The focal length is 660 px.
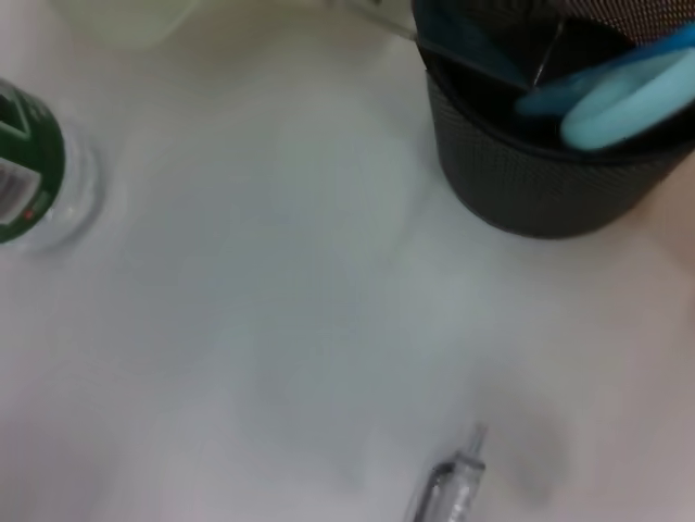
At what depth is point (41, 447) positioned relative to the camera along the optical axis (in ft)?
0.834

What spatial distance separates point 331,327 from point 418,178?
0.064 meters

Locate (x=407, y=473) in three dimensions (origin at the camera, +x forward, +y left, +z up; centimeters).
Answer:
(23.1, -1.8, -7.4)

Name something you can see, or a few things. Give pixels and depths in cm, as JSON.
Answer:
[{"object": "pen holder", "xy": [542, 185], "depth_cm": 16.2}, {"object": "bottle", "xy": [33, 164], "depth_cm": 22.0}]

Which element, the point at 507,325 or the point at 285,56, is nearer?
the point at 507,325

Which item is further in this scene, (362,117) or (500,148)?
(362,117)

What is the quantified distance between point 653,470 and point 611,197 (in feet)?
0.333

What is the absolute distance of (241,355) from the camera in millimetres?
247

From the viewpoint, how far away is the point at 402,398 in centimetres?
23.5

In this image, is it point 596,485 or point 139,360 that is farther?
point 139,360

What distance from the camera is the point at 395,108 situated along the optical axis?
0.250 meters

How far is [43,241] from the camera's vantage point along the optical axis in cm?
25.0

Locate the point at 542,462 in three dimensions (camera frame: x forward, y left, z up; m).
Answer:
(0.224, -0.063, -0.068)

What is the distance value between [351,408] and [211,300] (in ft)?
0.221

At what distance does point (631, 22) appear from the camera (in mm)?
221

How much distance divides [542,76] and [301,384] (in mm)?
141

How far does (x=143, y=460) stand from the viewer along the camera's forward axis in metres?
0.247

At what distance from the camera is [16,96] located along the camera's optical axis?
0.220 m
